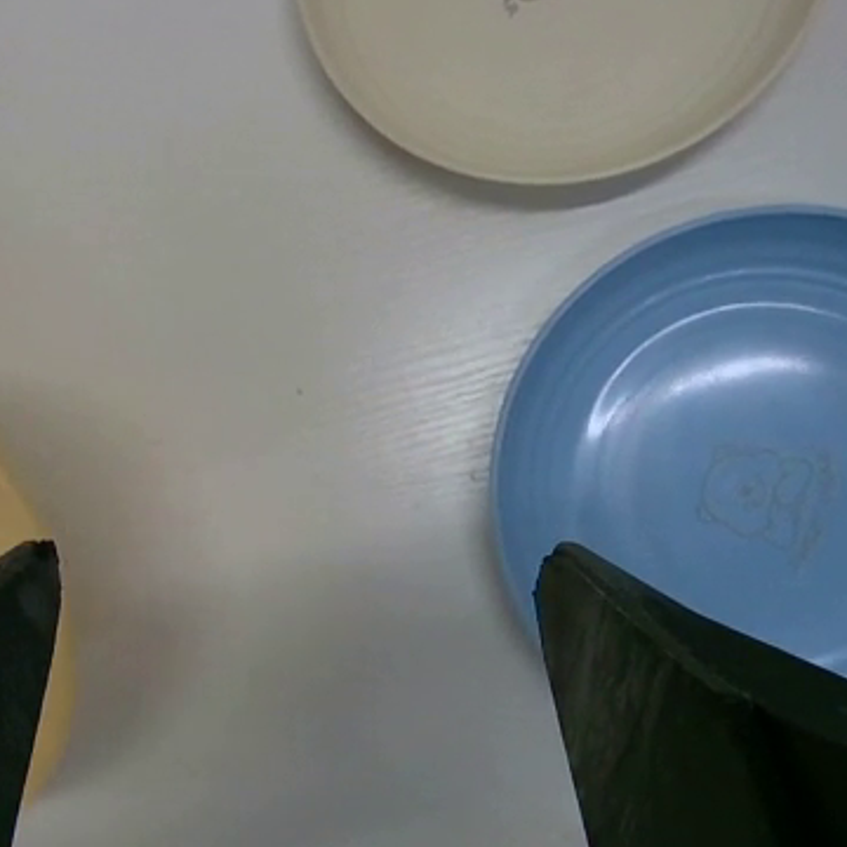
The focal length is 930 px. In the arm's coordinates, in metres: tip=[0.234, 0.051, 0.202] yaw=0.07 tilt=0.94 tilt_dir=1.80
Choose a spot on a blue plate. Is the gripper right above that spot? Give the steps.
Blue plate: at (784, 408)
Where the gripper would land: (423, 519)
Offset right in the image ≈ 0.131 m
Offset up in the image ≈ 0.040 m
Image right, in the arm's axes = (cos(yaw), sin(yaw)) = (cos(0.07), sin(0.07)) = (0.998, 0.070)
Image up, in the arm's axes = (-sin(yaw), cos(yaw)) = (-0.070, 0.998)
Move = offset right · image right + offset up · image up = 0.131 · (0.998, 0.070) + 0.040 · (-0.070, 0.998) = (0.128, 0.049) m
New position = tip + move = (0.234, 0.051) + (0.128, 0.049) = (0.362, 0.100) m
Distance to move = √(0.128² + 0.049²) = 0.137 m
Lined up (within 0.02 m)? 0.137 ≥ 0.02, so no
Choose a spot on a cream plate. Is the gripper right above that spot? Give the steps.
Cream plate: at (535, 15)
Where the gripper would land: (423, 519)
Offset right in the image ≈ 0.047 m
Offset up in the image ≈ 0.195 m
Image right, in the arm's axes = (cos(yaw), sin(yaw)) = (cos(0.07), sin(0.07)) = (0.998, 0.070)
Image up, in the arm's axes = (-sin(yaw), cos(yaw)) = (-0.070, 0.998)
Move = offset right · image right + offset up · image up = 0.047 · (0.998, 0.070) + 0.195 · (-0.070, 0.998) = (0.033, 0.198) m
New position = tip + move = (0.234, 0.051) + (0.033, 0.198) = (0.267, 0.249) m
Distance to move = √(0.033² + 0.198²) = 0.201 m
Lined up (within 0.02 m)? 0.201 ≥ 0.02, so no
